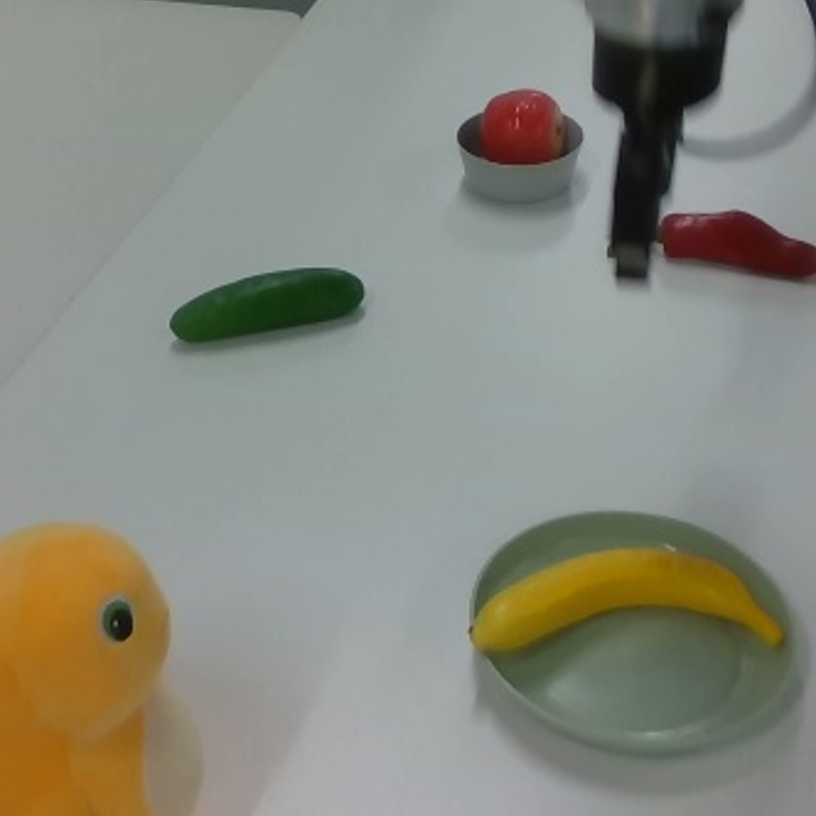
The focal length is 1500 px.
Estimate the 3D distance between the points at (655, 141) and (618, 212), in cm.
4.6
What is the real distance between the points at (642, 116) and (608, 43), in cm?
4.8
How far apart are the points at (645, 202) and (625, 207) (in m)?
0.01
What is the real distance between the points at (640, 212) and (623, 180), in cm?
2.3
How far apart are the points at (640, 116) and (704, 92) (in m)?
0.04
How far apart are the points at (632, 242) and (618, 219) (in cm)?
1.7
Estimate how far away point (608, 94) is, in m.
0.87
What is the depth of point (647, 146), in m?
0.87
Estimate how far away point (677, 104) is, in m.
0.86
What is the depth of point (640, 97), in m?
0.86
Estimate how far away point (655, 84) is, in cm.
85.0
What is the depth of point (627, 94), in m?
0.86
